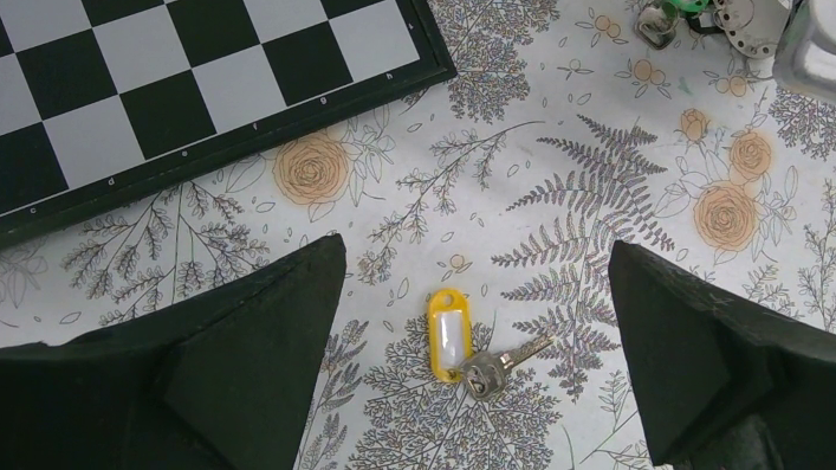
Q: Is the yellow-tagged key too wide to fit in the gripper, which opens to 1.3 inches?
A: Nope.
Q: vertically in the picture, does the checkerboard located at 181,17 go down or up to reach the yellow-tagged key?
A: down
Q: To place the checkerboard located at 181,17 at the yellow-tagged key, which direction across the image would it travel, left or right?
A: right
